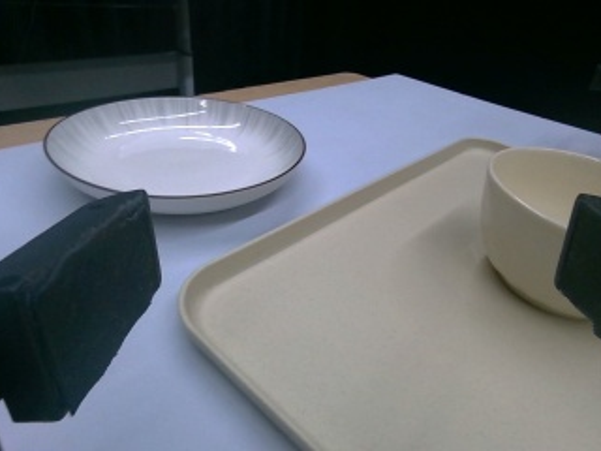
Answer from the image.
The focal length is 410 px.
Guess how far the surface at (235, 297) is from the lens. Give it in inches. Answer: 8.5 in
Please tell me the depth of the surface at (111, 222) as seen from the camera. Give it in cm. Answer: 7.3 cm
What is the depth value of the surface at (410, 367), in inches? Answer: 7.3 in
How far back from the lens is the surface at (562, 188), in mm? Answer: 267 mm
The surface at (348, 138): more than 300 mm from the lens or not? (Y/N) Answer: Y
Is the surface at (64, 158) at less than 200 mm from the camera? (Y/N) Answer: N
